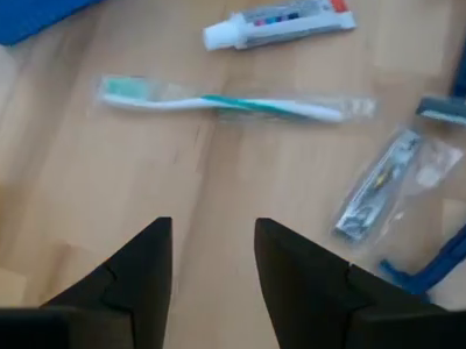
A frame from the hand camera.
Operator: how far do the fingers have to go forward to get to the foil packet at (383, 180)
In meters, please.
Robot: 0.11 meters
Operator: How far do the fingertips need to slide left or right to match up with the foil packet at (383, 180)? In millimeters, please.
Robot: right by 109 millimeters
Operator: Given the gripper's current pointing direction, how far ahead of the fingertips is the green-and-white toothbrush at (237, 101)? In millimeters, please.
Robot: 150 millimeters
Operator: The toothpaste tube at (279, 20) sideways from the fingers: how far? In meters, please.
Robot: right by 0.05 meters
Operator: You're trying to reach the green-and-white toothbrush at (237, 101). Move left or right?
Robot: right
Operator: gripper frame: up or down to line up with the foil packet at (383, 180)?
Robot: down
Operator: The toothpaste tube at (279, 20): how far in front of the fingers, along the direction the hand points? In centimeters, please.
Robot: 17 centimeters
